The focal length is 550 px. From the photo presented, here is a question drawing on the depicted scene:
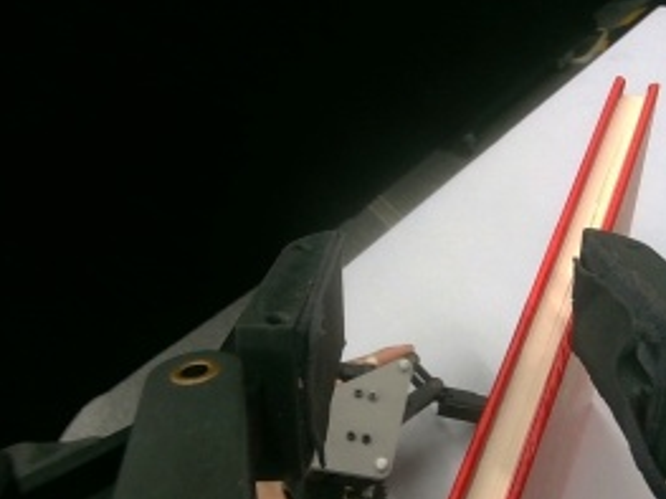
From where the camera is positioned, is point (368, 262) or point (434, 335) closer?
point (434, 335)

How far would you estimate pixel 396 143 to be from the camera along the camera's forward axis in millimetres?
1091

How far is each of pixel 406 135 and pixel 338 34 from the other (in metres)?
0.255

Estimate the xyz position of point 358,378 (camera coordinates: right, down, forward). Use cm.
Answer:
(1.3, 6.2, 26.6)

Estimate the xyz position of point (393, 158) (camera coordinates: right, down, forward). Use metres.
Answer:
(0.124, -0.184, 1.103)

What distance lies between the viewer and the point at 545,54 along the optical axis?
1212 millimetres

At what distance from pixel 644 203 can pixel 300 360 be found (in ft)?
1.285

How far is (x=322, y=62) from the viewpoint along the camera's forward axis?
939 millimetres

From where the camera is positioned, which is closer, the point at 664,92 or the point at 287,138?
the point at 664,92

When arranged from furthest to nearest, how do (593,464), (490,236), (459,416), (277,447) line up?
(490,236) → (459,416) → (593,464) → (277,447)

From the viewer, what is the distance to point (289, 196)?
1.035 meters

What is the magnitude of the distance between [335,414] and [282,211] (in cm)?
80.5

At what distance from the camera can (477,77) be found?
1.114 metres

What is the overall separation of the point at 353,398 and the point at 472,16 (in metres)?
0.979

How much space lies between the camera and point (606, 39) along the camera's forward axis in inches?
57.54

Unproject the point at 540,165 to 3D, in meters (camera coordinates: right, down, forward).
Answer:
(0.184, -0.074, 0.468)

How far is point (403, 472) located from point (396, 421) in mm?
126

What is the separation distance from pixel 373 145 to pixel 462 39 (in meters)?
0.277

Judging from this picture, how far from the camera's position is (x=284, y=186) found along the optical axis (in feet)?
3.344

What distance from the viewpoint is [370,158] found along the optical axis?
3.541 ft

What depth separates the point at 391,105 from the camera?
1044 mm

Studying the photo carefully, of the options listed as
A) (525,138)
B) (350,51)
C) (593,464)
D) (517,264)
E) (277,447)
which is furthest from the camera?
(350,51)

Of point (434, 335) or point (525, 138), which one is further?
point (525, 138)
